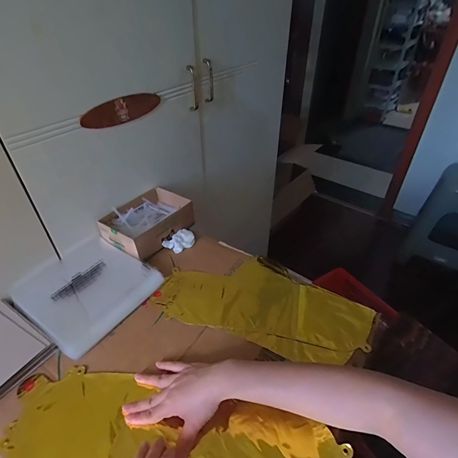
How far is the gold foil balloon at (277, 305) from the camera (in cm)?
57.3
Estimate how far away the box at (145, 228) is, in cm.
70.2
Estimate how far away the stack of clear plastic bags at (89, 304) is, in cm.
59.3
